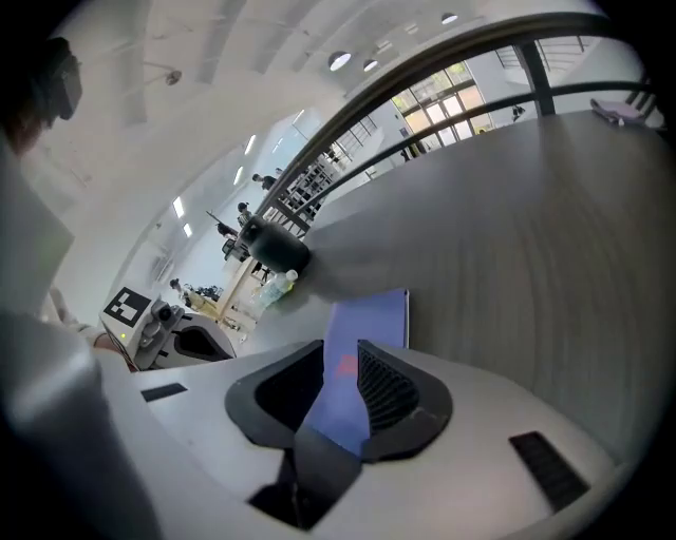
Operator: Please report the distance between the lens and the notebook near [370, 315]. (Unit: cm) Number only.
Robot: 22.4
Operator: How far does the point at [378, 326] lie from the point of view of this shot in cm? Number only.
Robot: 20.4
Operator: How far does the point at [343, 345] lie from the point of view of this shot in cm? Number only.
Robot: 22.4
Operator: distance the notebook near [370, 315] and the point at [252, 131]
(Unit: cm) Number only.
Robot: 350.2
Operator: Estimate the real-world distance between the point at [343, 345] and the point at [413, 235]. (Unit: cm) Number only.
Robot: 21.4
